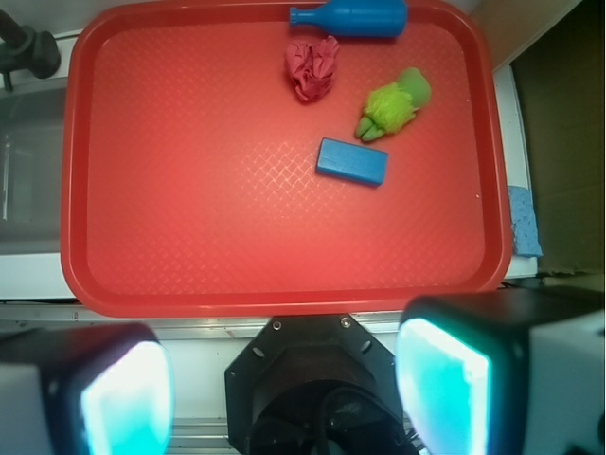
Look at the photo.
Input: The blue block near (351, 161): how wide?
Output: approx. 31 mm
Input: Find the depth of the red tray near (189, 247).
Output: approx. 285 mm
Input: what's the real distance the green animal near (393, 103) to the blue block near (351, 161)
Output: approx. 61 mm
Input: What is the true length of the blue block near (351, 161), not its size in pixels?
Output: approx. 62 mm
